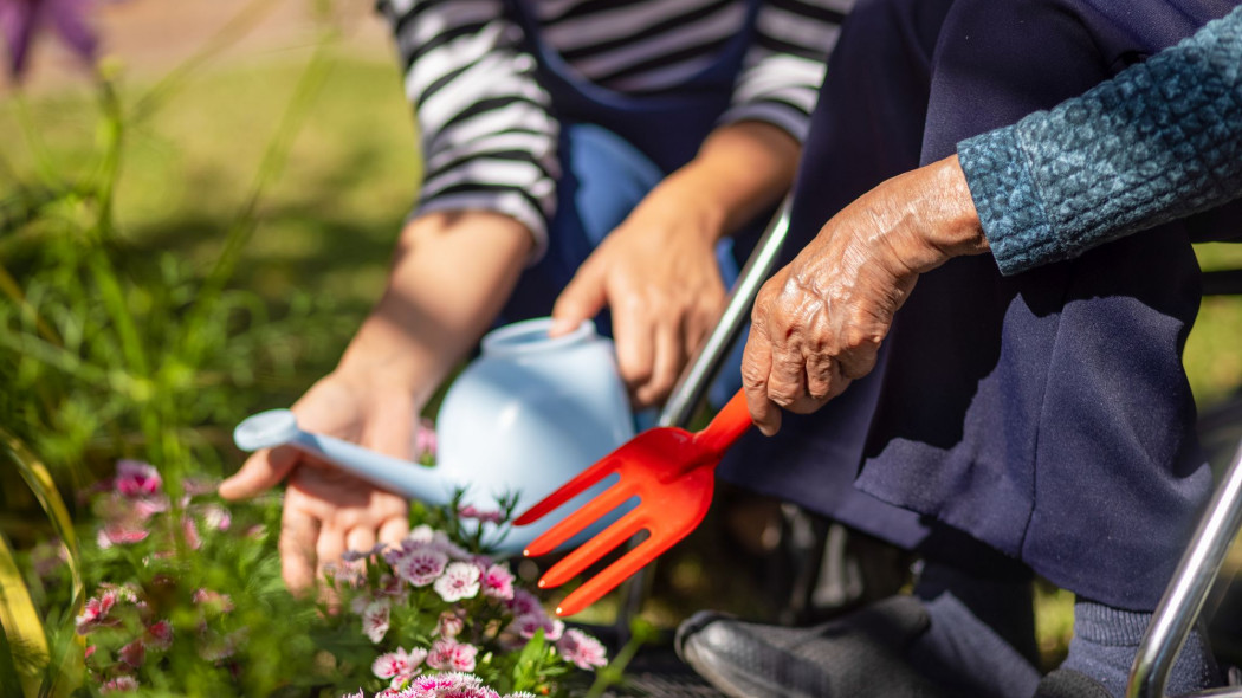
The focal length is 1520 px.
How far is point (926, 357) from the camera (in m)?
0.91
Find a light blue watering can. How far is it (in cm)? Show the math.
Location: (495, 426)
Edge pixels: (241, 448), (625, 400)
Apparent size = sqrt((625 - 241)^2 + (448 - 400)^2) = 387 px
Actual size ≈ 26.7 cm
Distance from the camera = focal length * actual size / apparent size = 1520 * 26.7 / 387 = 104.9 cm
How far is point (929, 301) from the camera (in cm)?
89.7
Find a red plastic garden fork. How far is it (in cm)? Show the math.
Location: (655, 490)
Edge pixels: (539, 583), (745, 409)
Apparent size = sqrt((745 - 539)^2 + (583 - 409)^2) = 270 px
Actual size ≈ 16.3 cm
Distance from the camera = focal length * actual size / apparent size = 1520 * 16.3 / 270 = 91.8 cm
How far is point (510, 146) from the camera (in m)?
1.25
